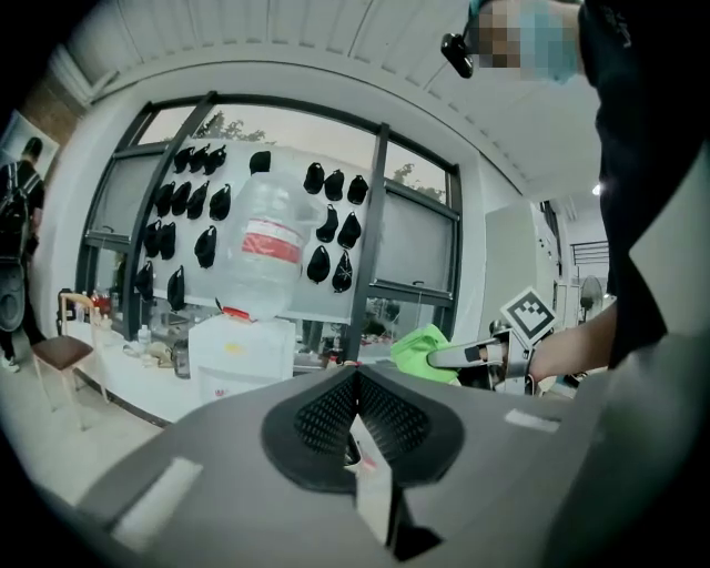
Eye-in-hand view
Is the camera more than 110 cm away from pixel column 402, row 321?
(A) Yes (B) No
A
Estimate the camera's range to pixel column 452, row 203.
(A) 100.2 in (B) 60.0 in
B
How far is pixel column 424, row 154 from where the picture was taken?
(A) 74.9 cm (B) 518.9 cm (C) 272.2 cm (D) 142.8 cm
D
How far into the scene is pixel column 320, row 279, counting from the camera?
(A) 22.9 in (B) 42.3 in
B
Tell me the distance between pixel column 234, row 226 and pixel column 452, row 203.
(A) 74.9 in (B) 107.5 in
A
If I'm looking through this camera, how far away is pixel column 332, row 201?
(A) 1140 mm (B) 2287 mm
A
